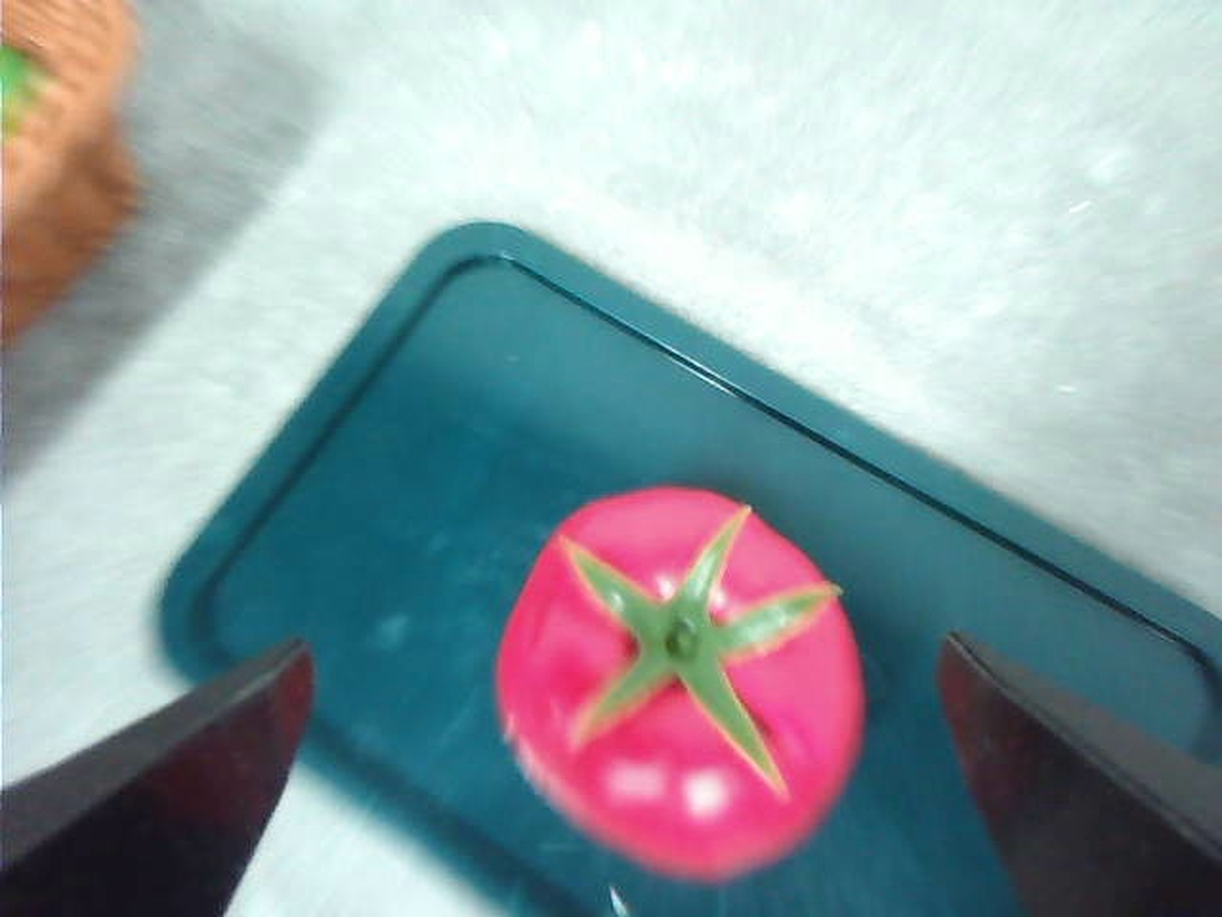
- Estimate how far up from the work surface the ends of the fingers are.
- 11.2 centimeters
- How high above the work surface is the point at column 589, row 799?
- 6.3 centimeters
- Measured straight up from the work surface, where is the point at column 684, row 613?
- 7.2 centimeters
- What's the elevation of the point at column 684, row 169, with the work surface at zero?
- 0.0 centimeters
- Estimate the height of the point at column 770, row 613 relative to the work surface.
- 7.2 centimeters
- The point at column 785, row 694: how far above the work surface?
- 6.8 centimeters
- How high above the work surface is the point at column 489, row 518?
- 0.0 centimeters
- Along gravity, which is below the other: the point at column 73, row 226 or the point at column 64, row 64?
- the point at column 73, row 226
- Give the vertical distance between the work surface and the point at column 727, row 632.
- 7.2 centimeters
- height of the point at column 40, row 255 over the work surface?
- 2.1 centimeters
